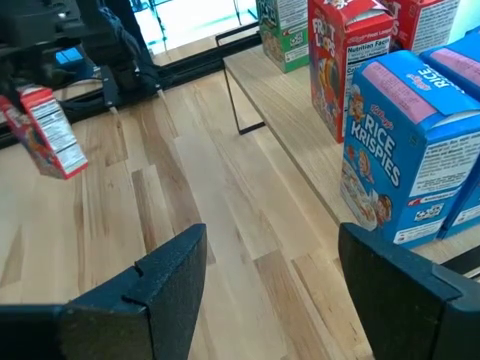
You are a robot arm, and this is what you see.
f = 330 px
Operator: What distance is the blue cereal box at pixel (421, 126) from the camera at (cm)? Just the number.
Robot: 15.5
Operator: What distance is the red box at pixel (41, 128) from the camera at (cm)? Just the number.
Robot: 41.6
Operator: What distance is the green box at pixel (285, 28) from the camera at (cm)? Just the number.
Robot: 38.1
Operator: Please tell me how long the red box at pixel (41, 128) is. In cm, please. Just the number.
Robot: 12.3
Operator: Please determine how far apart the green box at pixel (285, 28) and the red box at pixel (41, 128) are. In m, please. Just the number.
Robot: 0.332
